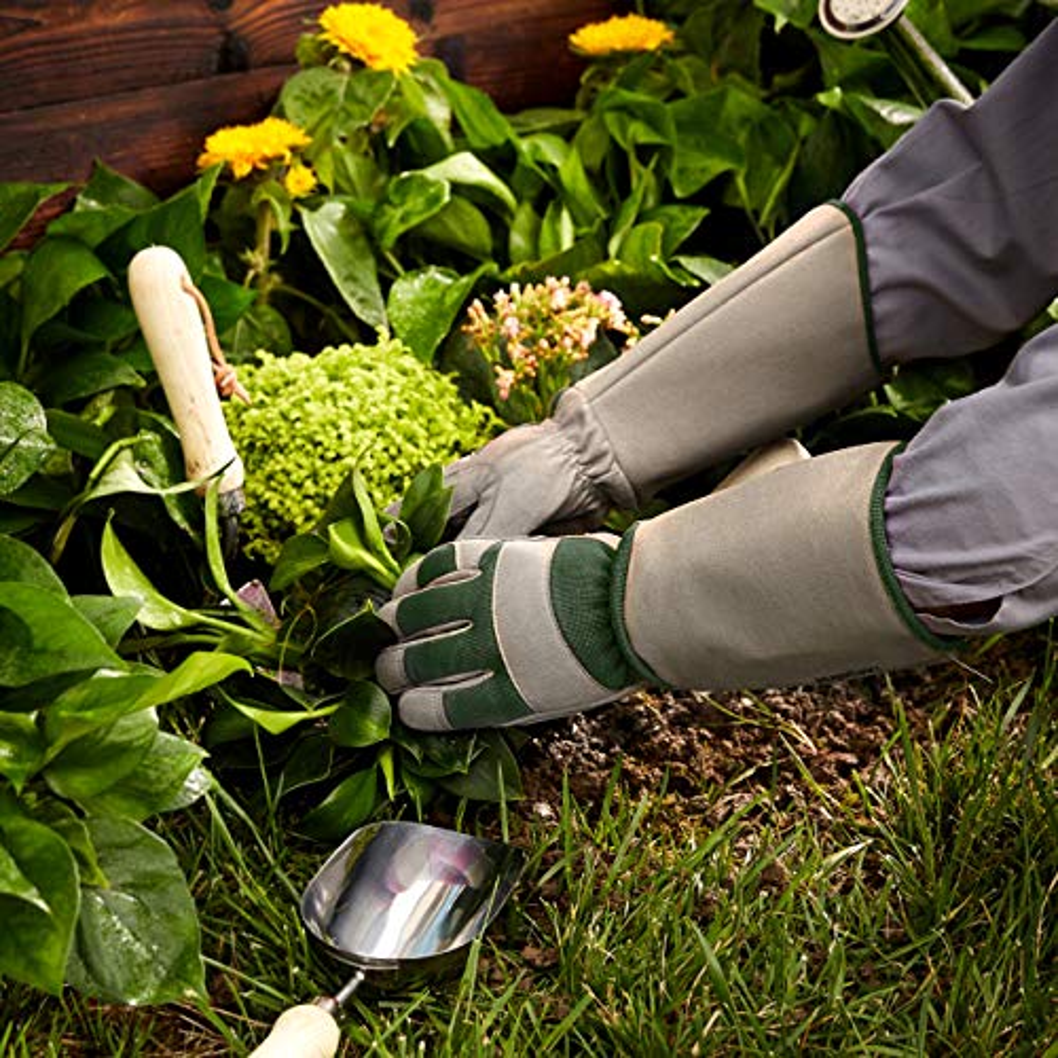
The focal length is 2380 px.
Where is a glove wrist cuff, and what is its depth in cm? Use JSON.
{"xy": [593, 449], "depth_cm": 180.3}
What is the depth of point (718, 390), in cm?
178.3
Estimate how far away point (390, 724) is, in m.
1.696
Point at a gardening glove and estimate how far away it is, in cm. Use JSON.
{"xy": [661, 602], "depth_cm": 157.8}
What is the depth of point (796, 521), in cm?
153.0
